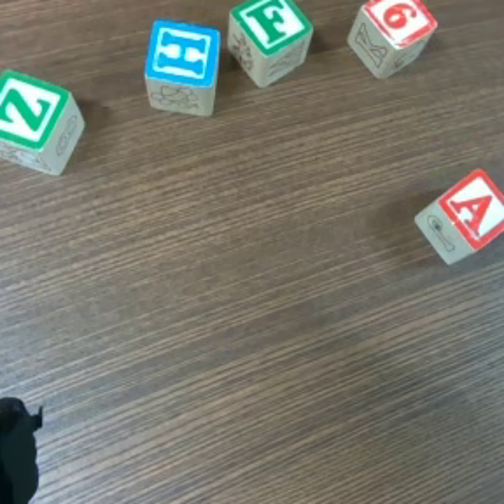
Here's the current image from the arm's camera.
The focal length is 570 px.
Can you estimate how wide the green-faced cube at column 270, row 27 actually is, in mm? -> 39
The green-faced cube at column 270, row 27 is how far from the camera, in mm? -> 267
